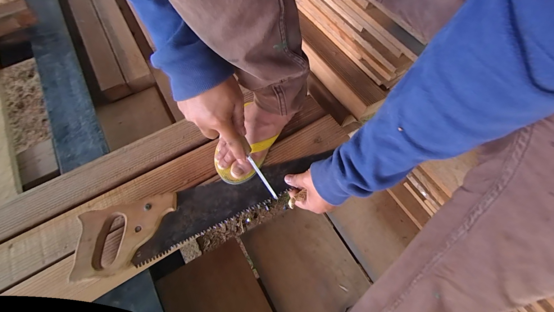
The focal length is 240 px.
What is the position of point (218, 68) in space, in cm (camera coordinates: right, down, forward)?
(-7.3, -10.9, 29.7)

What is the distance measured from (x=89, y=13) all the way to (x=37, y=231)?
30.40 inches

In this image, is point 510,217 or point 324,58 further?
point 324,58

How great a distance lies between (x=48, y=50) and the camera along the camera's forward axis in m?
0.675

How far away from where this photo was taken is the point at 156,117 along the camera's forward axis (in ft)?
2.284

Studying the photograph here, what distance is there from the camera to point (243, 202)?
411 millimetres

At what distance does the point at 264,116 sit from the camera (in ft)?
1.338

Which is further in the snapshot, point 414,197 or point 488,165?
point 414,197

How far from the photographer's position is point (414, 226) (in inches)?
20.89

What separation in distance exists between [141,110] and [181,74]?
0.500 metres

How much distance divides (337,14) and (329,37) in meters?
0.058

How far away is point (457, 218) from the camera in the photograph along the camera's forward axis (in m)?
0.283

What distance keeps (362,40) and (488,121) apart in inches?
13.95

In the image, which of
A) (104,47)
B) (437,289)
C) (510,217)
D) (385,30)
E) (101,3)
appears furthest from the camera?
(101,3)

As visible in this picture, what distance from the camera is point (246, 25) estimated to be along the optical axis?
253mm

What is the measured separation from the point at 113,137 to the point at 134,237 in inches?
16.30

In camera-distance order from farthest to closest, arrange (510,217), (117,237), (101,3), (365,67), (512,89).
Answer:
(101,3) → (365,67) → (117,237) → (510,217) → (512,89)

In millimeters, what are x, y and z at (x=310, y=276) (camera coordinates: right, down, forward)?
(70, 251, 497)

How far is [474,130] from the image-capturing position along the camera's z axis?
210mm

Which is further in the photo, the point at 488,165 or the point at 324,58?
the point at 324,58

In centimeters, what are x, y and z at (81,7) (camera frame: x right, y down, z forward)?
(-67.4, -51.2, 81.8)

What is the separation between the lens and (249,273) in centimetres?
50.2

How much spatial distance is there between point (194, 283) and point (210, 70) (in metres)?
0.428
